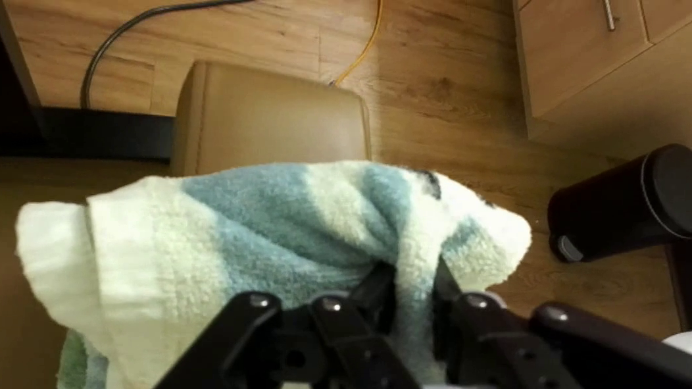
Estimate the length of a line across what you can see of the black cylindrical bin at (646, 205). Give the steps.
True size ≈ 19.1 cm
Edge pixels: (623, 164), (641, 247)
Size in pixels = sqrt((641 - 623)^2 + (247 - 164)^2) = 85 px
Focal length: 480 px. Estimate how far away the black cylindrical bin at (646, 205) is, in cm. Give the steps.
Distance = focal length * true size / size in pixels = 480 * 19.1 / 85 = 107.9 cm
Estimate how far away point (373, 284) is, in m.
0.145
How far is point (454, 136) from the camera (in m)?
1.201
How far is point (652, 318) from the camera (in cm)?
129.0
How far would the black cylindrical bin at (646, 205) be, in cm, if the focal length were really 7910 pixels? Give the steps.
Distance = focal length * true size / size in pixels = 7910 * 19.1 / 85 = 1777.4 cm
